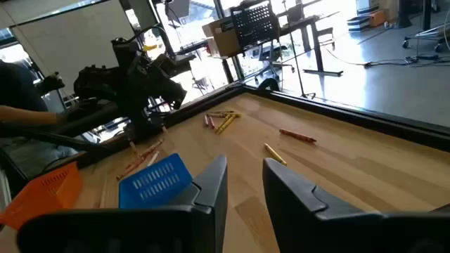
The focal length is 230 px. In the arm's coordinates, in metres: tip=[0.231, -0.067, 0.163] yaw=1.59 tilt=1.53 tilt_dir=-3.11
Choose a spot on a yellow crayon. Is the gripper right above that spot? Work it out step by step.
Yellow crayon: at (271, 151)
Going straight down, the gripper lands: below the image
Error right in the image ≈ 0.019 m
Error up in the image ≈ 0.290 m
Image right, in the arm's axes = (cos(yaw), sin(yaw)) = (cos(1.59), sin(1.59)) = (-0.019, 1.000)
Image up, in the arm's axes = (-sin(yaw), cos(yaw)) = (-1.000, -0.019)
Move = error right * image right + error up * image up = 0.019 * (-0.019, 1.000) + 0.290 * (-1.000, -0.019) = (-0.290, 0.013) m
Target = tip + move = (0.231, -0.067) + (-0.290, 0.013) = (-0.059, -0.054) m
Length of the move = sqrt((-0.290)^2 + 0.013^2) = 0.290 m
Lined up (within 0.02 m)? 0.290 >= 0.02, so no
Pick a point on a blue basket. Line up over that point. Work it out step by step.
Blue basket: at (150, 187)
Going straight down, the gripper lands: below the image
Error right in the image ≈ -0.212 m
Error up in the image ≈ 0.252 m
Image right, in the arm's axes = (cos(yaw), sin(yaw)) = (cos(1.59), sin(1.59)) = (-0.019, 1.000)
Image up, in the arm's axes = (-sin(yaw), cos(yaw)) = (-1.000, -0.019)
Move = error right * image right + error up * image up = -0.212 * (-0.019, 1.000) + 0.252 * (-1.000, -0.019) = (-0.248, -0.217) m
Target = tip + move = (0.231, -0.067) + (-0.248, -0.217) = (-0.017, -0.284) m
Length of the move = sqrt((-0.248)^2 + (-0.217)^2) = 0.330 m
Lined up already (within 0.02 m)? 0.330 >= 0.02, so no
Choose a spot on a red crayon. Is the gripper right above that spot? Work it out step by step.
Red crayon: at (300, 137)
Going straight down, the gripper lands: below the image
Error right in the image ≈ 0.082 m
Error up in the image ≈ 0.311 m
Image right, in the arm's axes = (cos(yaw), sin(yaw)) = (cos(1.59), sin(1.59)) = (-0.019, 1.000)
Image up, in the arm's axes = (-sin(yaw), cos(yaw)) = (-1.000, -0.019)
Move = error right * image right + error up * image up = 0.082 * (-0.019, 1.000) + 0.311 * (-1.000, -0.019) = (-0.313, 0.076) m
Target = tip + move = (0.231, -0.067) + (-0.313, 0.076) = (-0.082, 0.009) m
Length of the move = sqrt((-0.313)^2 + 0.076^2) = 0.322 m
Lined up (within 0.02 m)? 0.322 >= 0.02, so no
